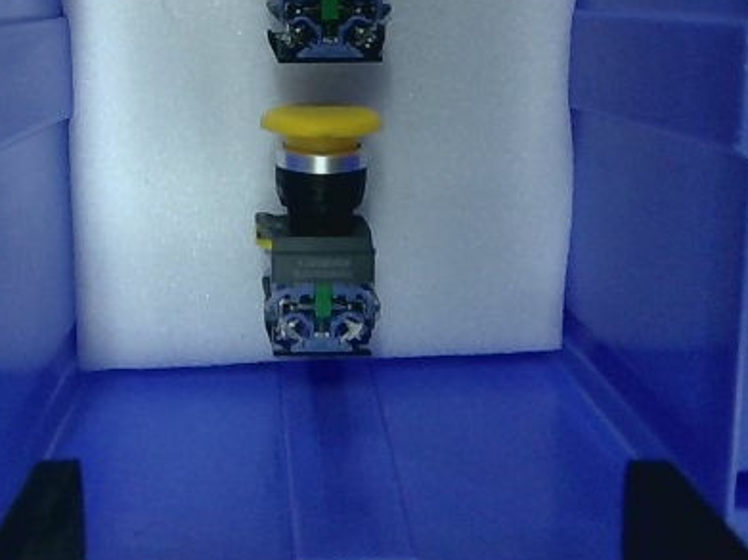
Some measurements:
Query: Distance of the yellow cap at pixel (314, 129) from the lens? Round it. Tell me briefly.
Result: Looks like 27 cm.
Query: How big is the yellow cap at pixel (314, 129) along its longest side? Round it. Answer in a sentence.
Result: It's about 3 cm long.
